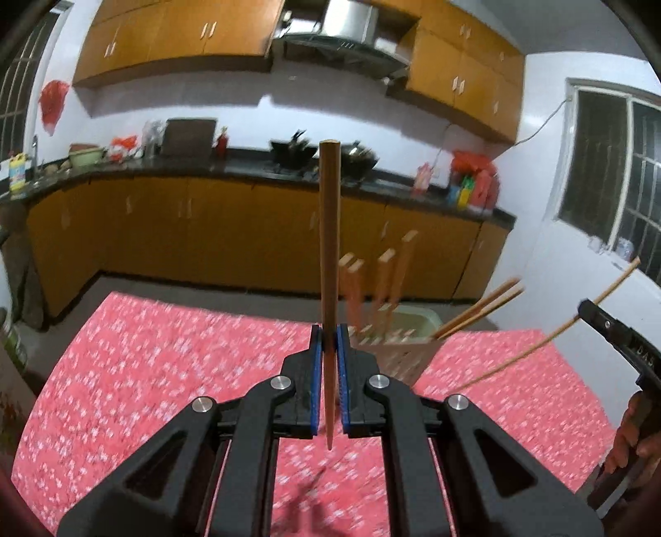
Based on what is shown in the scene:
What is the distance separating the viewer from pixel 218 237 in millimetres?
1357

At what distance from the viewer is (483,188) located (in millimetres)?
1699

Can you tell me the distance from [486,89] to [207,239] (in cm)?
227.5

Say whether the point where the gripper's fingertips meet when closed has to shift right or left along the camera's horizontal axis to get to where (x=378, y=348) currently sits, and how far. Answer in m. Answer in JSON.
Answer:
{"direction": "right", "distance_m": 0.056}

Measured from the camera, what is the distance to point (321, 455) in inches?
10.15

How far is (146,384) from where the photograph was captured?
10.66 inches

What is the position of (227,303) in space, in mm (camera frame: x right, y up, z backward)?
(-627, -216, -1457)

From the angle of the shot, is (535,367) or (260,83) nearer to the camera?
(535,367)

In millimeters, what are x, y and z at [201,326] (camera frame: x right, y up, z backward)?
(-232, -106, -411)

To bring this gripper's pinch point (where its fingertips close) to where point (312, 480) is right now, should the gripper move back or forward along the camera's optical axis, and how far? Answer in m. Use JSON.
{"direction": "forward", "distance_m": 0.093}

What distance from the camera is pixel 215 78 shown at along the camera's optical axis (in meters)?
1.343

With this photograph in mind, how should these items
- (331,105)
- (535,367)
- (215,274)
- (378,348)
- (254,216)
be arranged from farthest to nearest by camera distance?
(331,105)
(215,274)
(254,216)
(535,367)
(378,348)

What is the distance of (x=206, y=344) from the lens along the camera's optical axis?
0.381 metres

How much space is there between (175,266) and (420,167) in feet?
6.352

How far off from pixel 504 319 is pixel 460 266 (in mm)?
624

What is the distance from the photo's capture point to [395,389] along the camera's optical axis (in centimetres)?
7.1

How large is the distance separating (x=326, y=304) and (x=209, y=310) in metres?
1.454

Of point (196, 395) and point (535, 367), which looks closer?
point (196, 395)

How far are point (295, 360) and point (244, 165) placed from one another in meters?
1.555

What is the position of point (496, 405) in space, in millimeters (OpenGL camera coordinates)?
(320, -262, -359)

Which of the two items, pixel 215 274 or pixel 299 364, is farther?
pixel 215 274

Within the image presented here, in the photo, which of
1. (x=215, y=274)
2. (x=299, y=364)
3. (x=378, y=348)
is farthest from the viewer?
(x=215, y=274)

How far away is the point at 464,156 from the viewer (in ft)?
6.013

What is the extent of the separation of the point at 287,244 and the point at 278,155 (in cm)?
56.6

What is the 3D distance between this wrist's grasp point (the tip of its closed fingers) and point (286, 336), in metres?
0.337

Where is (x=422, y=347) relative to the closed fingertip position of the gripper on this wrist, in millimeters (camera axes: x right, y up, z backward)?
(115, -63, -161)

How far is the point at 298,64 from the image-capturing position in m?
1.413
